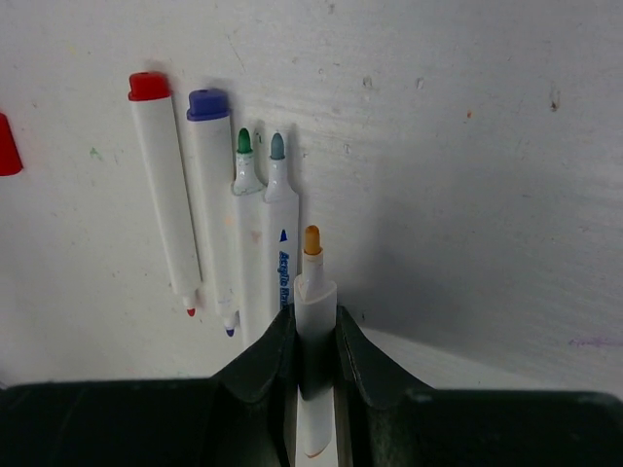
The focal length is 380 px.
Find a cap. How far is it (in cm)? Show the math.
Location: (208, 102)
Opposite edges: (190, 106), (227, 103)
Apparent size = sqrt((227 - 190)**2 + (106 - 103)**2) = 37 px
Actual size ~ 1.1 cm
Depth = focal length * actual size / apparent size = 380 * 1.1 / 37 = 11.3 cm
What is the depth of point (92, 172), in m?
0.169
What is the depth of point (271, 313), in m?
0.150
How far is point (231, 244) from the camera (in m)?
0.141
